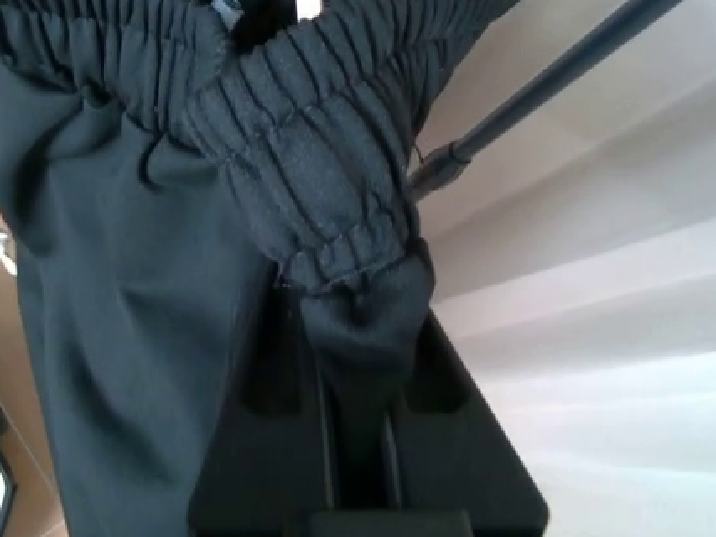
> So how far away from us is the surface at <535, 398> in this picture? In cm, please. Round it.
109 centimetres
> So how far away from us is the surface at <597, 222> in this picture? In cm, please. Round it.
84 centimetres
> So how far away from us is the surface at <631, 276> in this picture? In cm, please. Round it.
85 centimetres
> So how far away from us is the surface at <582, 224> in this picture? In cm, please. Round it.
86 centimetres
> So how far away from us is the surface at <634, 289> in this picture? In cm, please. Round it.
86 centimetres
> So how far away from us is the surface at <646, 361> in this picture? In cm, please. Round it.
89 centimetres
